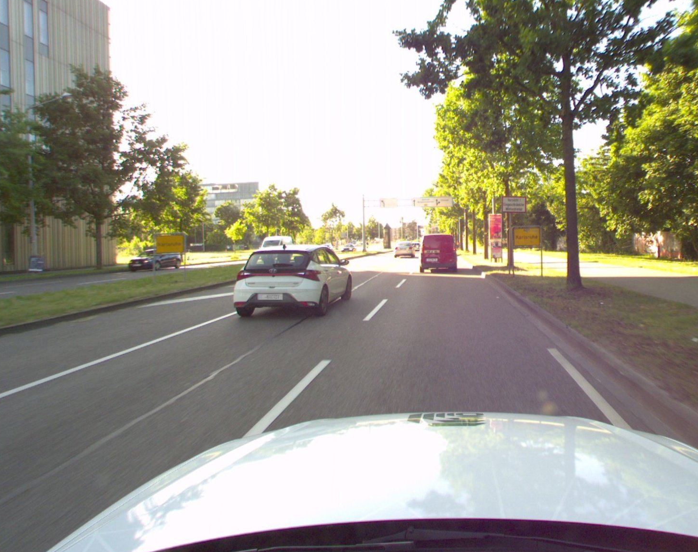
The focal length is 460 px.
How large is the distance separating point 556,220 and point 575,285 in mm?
40528

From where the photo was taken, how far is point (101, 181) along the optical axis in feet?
104

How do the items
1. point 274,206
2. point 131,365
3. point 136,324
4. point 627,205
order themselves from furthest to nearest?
point 274,206 > point 627,205 > point 136,324 > point 131,365

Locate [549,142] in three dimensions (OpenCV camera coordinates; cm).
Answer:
(768, -503, 1628)

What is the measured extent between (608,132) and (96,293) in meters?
15.3

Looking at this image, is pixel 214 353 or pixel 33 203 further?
pixel 33 203

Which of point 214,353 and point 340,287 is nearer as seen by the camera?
point 214,353

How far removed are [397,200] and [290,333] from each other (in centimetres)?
4867

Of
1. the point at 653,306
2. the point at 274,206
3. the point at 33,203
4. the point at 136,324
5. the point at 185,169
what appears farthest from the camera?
the point at 274,206

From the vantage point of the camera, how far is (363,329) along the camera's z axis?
8.06 meters

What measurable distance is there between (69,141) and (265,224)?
105ft

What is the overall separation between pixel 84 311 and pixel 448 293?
26.6 feet

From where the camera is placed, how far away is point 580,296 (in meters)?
9.67

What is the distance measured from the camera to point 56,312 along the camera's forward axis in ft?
34.0

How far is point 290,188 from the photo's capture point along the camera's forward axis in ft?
242

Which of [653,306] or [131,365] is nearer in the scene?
[131,365]

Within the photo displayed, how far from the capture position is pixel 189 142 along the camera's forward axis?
37.9m

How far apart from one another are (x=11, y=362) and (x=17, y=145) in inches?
905

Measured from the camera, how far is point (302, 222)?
7293 cm

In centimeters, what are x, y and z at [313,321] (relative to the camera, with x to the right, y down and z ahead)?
(-57, 82, 905)

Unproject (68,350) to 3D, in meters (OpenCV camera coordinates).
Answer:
(-3.83, 1.00, 7.61)

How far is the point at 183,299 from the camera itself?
43.9 ft

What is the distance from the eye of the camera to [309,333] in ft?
27.1
